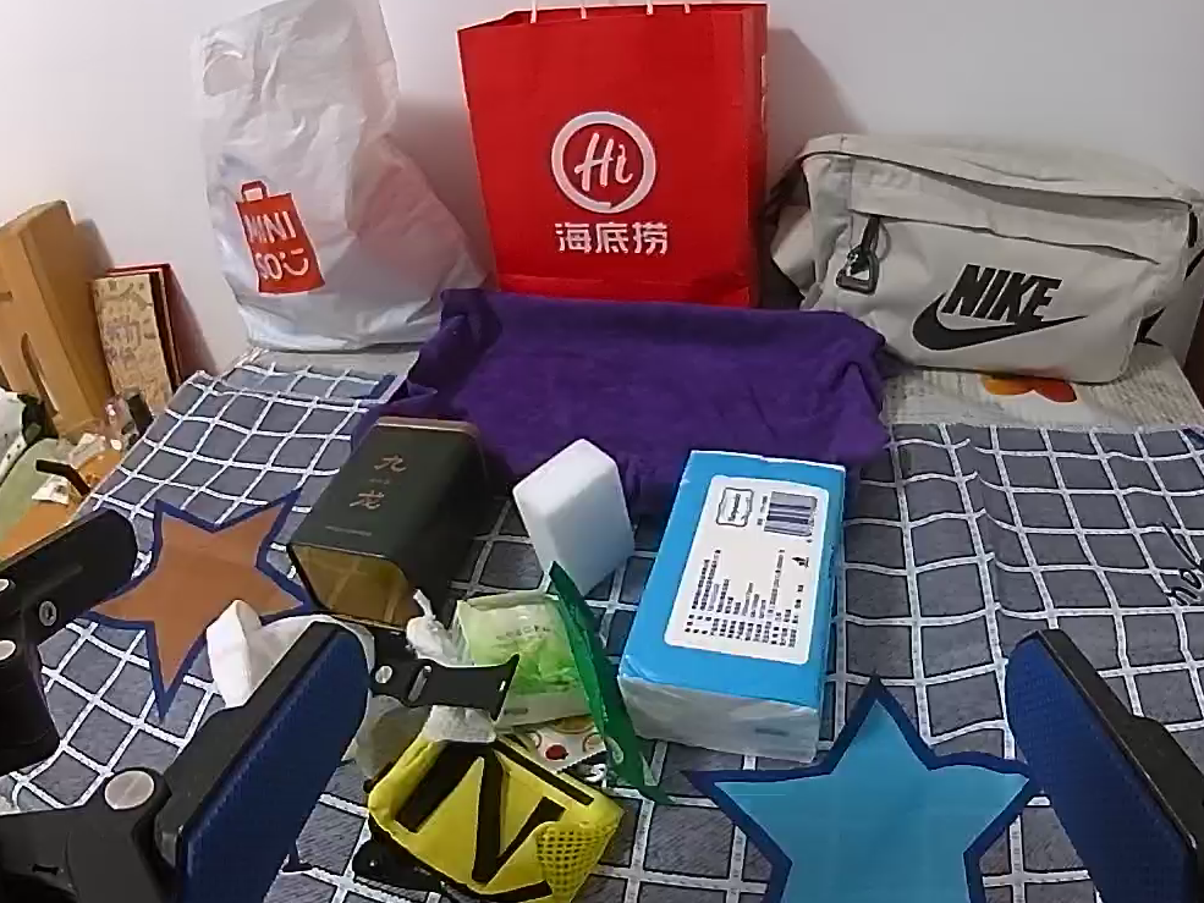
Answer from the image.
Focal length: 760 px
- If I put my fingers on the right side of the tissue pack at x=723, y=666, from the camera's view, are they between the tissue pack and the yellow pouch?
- No
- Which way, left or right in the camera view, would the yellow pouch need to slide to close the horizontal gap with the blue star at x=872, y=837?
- Right
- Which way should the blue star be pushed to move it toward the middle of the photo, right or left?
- Left
